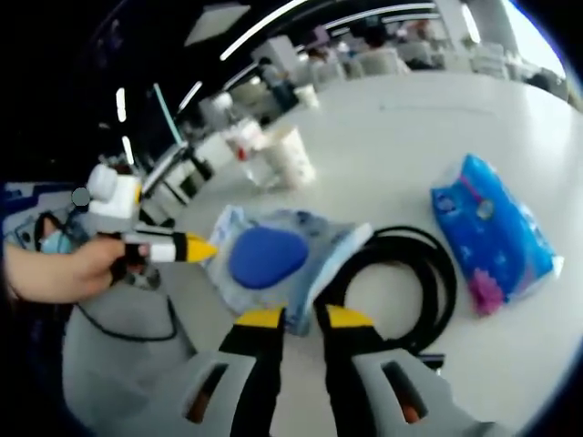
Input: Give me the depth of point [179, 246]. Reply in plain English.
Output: 8.1 inches or so.
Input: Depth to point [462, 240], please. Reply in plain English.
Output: The camera is 4.6 inches from point [462, 240].
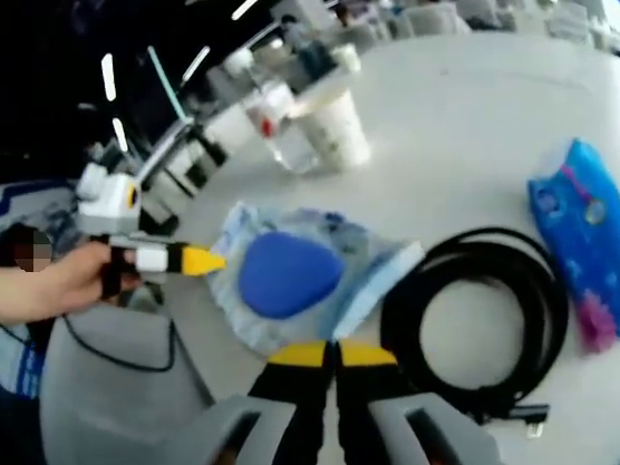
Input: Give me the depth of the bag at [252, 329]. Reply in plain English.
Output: 6.8 inches or so.
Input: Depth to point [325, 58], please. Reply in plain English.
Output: The camera is 106.1 inches from point [325, 58].
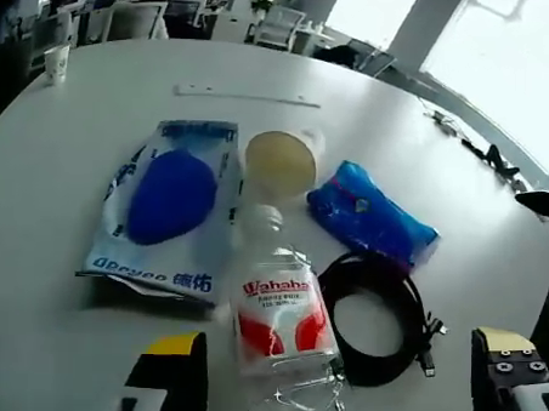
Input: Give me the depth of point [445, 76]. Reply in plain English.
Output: 75.6 inches or so.
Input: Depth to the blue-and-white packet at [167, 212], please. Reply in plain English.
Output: The camera is 8.0 inches from the blue-and-white packet at [167, 212].
